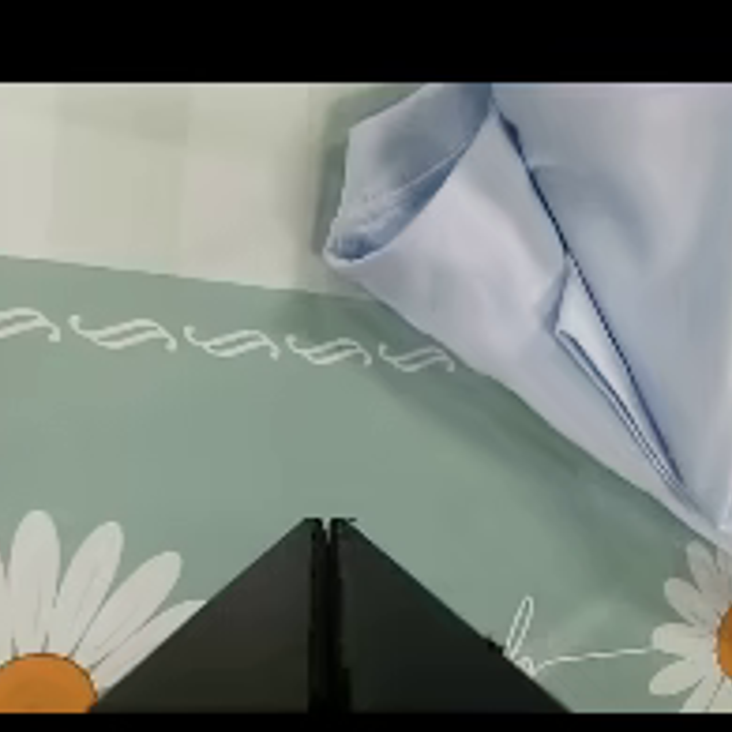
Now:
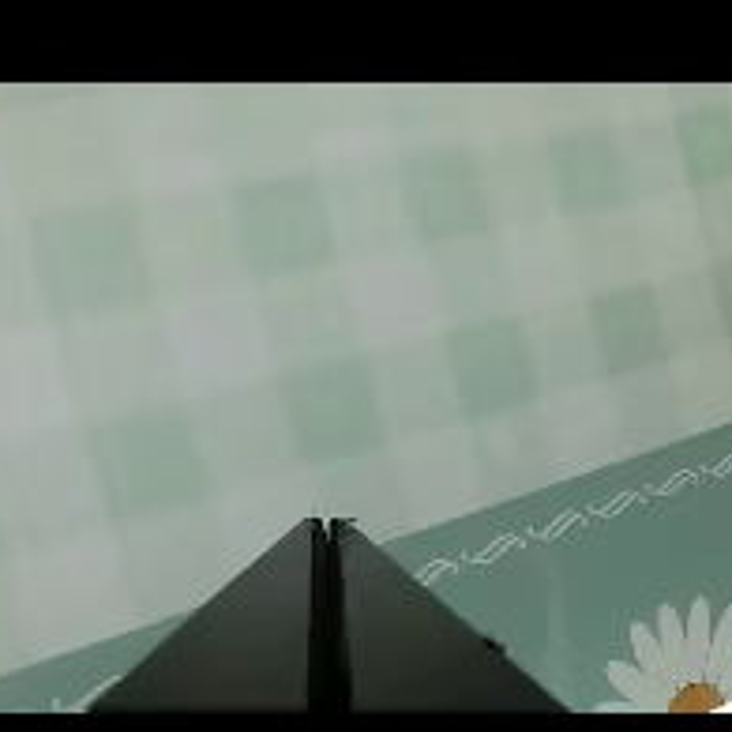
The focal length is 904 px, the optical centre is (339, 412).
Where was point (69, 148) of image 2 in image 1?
out of view
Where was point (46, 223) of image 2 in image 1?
out of view
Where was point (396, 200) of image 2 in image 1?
out of view
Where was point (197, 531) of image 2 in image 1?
[378, 202]
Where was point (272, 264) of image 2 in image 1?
out of view
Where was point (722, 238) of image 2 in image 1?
out of view
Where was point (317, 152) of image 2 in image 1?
out of view
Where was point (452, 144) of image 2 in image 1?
out of view
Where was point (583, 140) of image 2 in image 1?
out of view
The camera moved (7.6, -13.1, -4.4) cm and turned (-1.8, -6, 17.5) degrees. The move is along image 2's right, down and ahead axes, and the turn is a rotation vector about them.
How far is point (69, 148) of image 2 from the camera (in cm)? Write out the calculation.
In image 1: out of view, so can't triangulate
Depth ≈ 33.2 cm
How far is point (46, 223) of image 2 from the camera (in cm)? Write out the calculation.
In image 1: out of view, so can't triangulate
Depth ≈ 32.7 cm
